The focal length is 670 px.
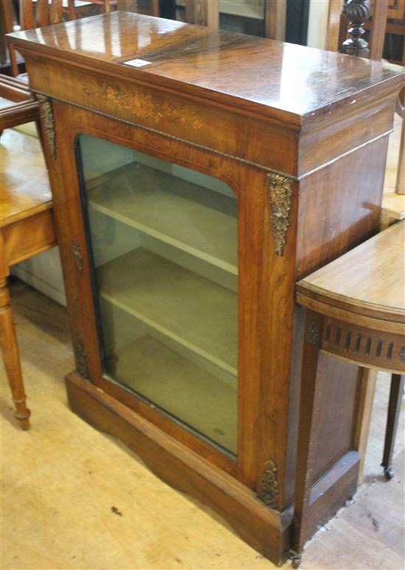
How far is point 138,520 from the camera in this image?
162 centimetres

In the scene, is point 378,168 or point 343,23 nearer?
point 378,168

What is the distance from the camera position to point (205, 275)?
1.40 meters

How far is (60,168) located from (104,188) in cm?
13

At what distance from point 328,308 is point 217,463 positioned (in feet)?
2.00

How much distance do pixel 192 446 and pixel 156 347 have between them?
10.0 inches

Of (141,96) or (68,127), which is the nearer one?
(141,96)

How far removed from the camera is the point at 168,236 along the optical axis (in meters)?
1.44

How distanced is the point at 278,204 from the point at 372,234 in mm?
304

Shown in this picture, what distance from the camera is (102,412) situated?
1.82 m

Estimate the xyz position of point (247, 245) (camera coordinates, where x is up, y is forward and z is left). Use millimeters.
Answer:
(71, 1208, -81)

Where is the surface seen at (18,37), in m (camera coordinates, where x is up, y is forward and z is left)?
(0.53, 1.45, 0.40)

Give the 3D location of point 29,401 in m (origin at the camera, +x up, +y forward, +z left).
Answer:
(-0.35, 2.01, 0.52)

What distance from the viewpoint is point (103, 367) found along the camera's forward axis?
1792 millimetres

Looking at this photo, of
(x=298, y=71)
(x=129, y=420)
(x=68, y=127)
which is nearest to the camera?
(x=298, y=71)

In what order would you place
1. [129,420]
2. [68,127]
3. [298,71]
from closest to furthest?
[298,71]
[68,127]
[129,420]

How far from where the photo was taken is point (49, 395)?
6.66 ft

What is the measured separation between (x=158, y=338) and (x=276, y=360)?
0.43 meters

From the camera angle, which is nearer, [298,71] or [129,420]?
[298,71]

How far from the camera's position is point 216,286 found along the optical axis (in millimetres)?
1384

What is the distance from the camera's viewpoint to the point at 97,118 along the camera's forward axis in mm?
1388

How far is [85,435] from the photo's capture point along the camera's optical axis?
1.88 metres

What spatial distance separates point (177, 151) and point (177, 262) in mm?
305
